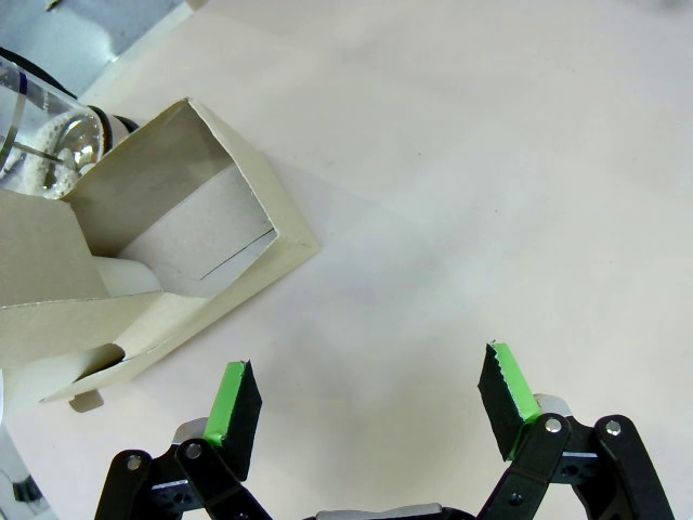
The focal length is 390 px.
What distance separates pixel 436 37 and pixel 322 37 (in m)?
0.085

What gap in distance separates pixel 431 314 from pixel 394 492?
0.123 meters

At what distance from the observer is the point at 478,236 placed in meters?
0.235

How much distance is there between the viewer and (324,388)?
0.242 metres

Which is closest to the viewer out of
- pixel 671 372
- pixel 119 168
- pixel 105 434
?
pixel 119 168

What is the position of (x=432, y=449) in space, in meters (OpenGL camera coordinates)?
(0.055, -0.118, -0.229)

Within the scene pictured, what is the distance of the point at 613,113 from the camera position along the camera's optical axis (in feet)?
0.737

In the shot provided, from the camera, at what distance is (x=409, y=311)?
9.36 inches

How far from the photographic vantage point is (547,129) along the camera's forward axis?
232mm

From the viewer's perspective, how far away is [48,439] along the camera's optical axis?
27.4cm

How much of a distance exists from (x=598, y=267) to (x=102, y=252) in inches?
13.70

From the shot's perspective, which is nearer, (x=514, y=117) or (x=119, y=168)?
(x=119, y=168)

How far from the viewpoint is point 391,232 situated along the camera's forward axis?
0.242 m

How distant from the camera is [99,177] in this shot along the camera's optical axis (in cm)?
17.8

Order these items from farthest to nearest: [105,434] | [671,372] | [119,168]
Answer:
[105,434] → [671,372] → [119,168]

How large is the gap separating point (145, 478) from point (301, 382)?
6.61 inches

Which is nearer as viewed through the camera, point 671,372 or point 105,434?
point 671,372

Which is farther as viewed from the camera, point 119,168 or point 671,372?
point 671,372

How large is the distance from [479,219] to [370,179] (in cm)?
7.3

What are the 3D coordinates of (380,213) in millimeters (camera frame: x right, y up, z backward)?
(22, 32, -244)

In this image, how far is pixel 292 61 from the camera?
0.260 m

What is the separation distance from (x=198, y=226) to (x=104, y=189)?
80 mm

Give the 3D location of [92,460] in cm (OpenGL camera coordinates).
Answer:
(-22.4, -17.2, -26.4)
